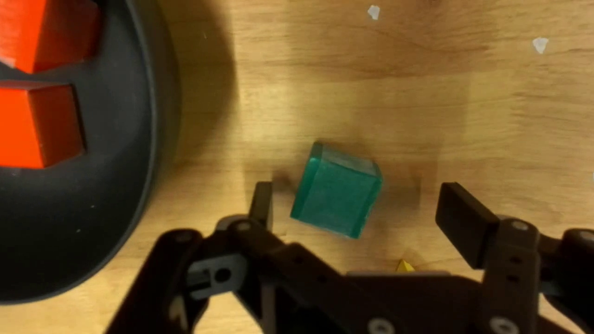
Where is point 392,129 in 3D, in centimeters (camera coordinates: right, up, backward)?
(4.5, 1.9, -16.4)

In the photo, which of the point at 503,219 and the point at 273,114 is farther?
the point at 273,114

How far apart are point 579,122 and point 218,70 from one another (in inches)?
6.61

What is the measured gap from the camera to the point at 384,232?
18.1 cm

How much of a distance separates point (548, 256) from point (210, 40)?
160mm

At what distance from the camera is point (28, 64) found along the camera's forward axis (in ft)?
0.437

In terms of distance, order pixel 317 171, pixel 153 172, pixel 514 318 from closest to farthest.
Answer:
pixel 514 318, pixel 153 172, pixel 317 171

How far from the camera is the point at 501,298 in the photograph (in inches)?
3.00

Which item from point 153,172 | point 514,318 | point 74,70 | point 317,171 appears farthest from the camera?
point 74,70

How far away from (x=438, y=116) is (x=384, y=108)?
0.025 meters

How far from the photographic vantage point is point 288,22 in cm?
15.5

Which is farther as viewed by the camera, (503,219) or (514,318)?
(503,219)

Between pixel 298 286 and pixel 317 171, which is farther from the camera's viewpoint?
pixel 317 171

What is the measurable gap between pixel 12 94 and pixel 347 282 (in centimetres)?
16.1

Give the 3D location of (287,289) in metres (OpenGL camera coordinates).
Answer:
(-0.003, -0.030, -0.086)

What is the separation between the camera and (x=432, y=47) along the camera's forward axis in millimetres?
151

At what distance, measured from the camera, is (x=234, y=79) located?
16.5 cm

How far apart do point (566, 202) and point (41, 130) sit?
24.9 centimetres

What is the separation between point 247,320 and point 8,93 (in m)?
0.168

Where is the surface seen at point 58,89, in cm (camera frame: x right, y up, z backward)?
(-11.5, 3.8, -16.3)

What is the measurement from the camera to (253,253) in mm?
101

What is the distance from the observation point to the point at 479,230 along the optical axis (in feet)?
0.421

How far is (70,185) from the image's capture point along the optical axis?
18.6 cm
